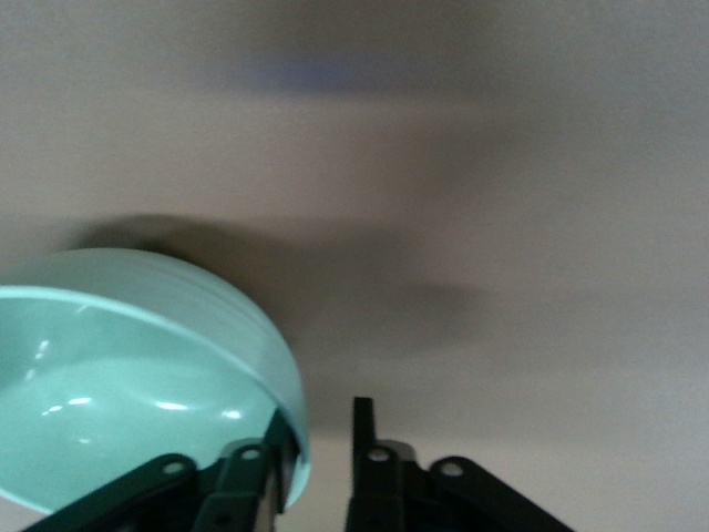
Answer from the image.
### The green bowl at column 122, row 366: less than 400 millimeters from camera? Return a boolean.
true

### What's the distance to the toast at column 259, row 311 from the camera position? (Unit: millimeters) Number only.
not in the image

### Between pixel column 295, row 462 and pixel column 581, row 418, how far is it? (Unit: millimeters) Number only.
148

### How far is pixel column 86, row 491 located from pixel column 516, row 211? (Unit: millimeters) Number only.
204

